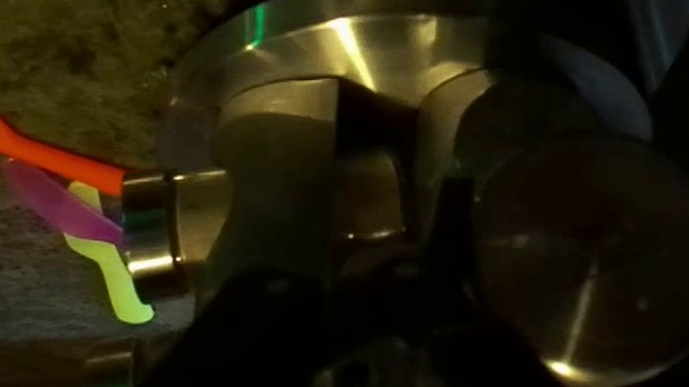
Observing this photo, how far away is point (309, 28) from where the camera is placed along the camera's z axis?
254 mm

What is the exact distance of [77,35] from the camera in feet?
0.967

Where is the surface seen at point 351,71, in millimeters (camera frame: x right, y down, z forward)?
(2, -40, 264)

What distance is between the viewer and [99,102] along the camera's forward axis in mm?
333

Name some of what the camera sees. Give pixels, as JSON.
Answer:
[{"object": "round metal cap", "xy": [599, 258]}]

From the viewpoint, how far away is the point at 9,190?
0.397m

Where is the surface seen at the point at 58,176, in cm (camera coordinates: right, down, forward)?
(-12.6, -0.8, 37.9)

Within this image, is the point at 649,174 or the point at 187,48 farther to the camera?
the point at 187,48

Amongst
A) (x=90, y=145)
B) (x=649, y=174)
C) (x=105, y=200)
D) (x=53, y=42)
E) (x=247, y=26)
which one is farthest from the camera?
(x=105, y=200)

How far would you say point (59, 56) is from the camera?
30.6cm

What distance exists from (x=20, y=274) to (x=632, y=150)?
418 millimetres

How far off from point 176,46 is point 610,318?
8.30 inches

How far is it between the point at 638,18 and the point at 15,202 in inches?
11.72

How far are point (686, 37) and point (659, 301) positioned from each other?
0.638 ft

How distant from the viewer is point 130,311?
20.82 inches

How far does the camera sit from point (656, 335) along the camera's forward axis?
131mm

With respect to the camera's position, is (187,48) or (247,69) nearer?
(247,69)

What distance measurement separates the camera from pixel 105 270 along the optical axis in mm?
475
